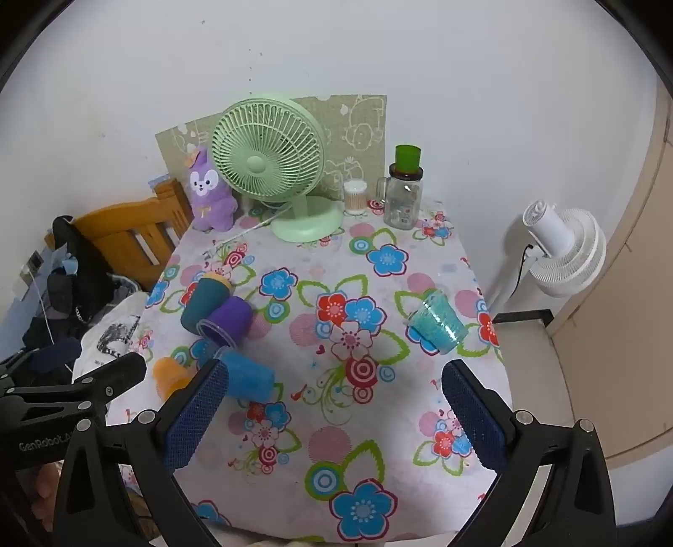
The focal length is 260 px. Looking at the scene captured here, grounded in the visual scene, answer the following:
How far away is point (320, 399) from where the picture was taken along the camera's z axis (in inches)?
13.89

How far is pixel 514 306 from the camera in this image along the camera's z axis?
110.8 cm

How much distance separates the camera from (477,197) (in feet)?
2.125

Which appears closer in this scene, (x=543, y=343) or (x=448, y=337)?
(x=448, y=337)

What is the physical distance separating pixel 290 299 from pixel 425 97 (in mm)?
546

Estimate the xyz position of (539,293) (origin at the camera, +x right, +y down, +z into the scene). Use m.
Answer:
(1.046, 0.030, 1.013)

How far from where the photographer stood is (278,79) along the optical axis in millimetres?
430

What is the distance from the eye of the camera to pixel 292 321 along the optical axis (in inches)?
17.41

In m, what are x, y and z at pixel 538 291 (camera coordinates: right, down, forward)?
(1.019, 0.017, 0.997)

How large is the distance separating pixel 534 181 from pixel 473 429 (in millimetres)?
844

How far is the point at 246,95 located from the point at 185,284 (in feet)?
1.518

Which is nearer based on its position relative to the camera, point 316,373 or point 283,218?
point 316,373

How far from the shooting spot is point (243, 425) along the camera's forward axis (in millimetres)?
328

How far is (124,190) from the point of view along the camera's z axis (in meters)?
0.604

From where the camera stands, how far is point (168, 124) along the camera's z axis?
1.564 feet

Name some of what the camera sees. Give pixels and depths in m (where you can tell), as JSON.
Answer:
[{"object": "clear teal cup", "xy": [438, 322]}, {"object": "floral tablecloth", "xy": [379, 442], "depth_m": 0.305}]

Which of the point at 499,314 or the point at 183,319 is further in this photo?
the point at 499,314

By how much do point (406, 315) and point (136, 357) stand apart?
0.399 m
